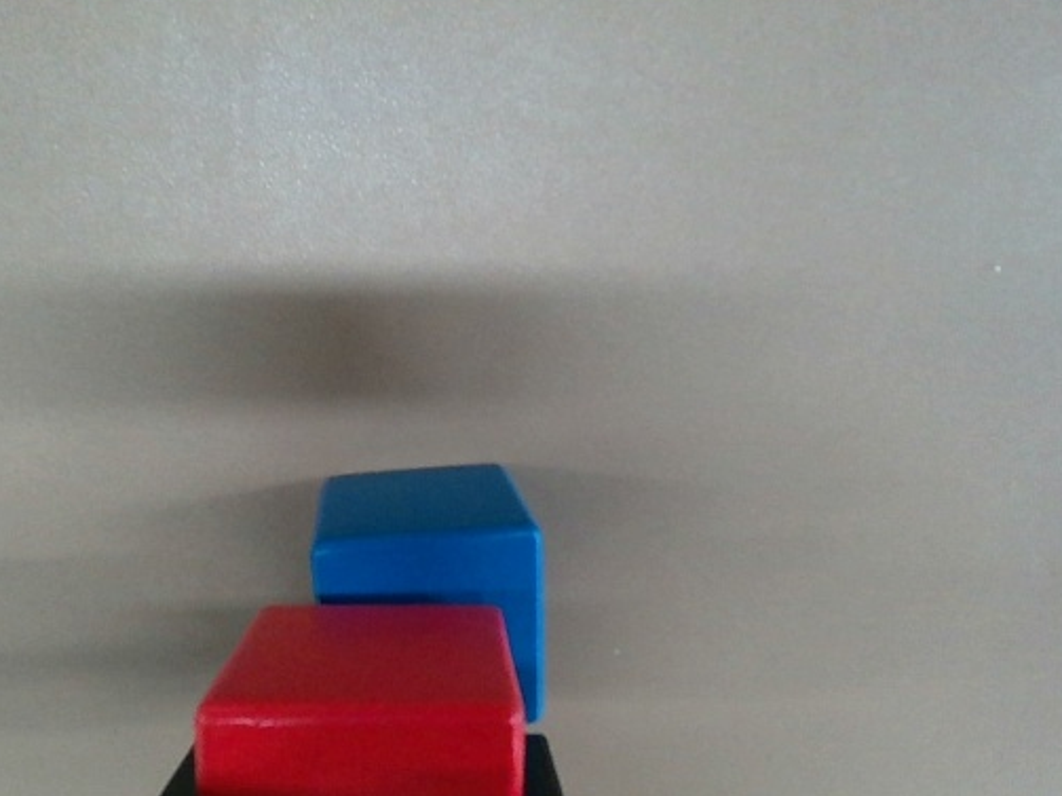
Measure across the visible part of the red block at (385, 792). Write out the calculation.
Real size ≈ 5.1 cm
Edge pixels: (197, 792), (524, 792)
Apparent size = 524 - 197 = 327 px
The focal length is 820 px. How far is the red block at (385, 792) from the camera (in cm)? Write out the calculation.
Depth = focal length · real size / apparent size = 820 · 5.1 / 327 = 12.8 cm
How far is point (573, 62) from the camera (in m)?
0.191
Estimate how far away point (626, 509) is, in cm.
22.5
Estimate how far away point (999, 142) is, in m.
0.203
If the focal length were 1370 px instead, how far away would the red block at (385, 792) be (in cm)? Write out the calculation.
Depth = focal length · real size / apparent size = 1370 · 5.1 / 327 = 21.4 cm
